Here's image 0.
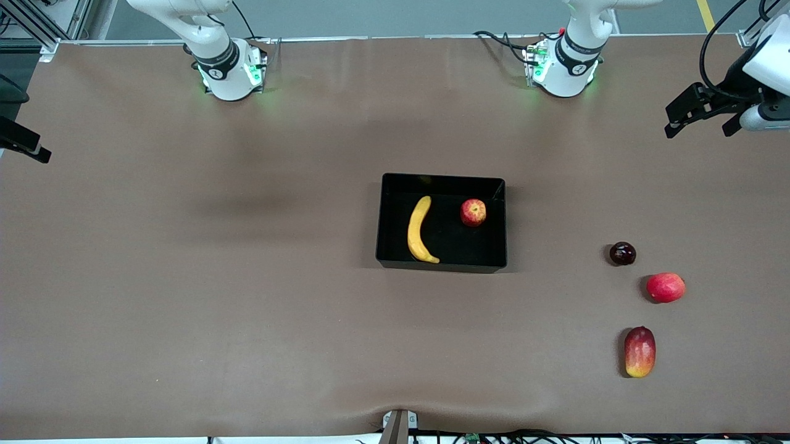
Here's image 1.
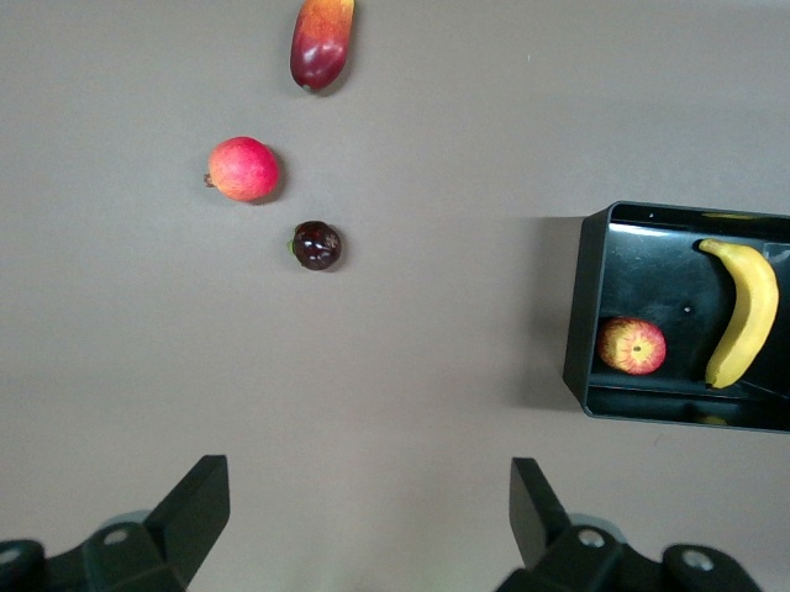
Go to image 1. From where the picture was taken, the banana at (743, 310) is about 582 mm away.
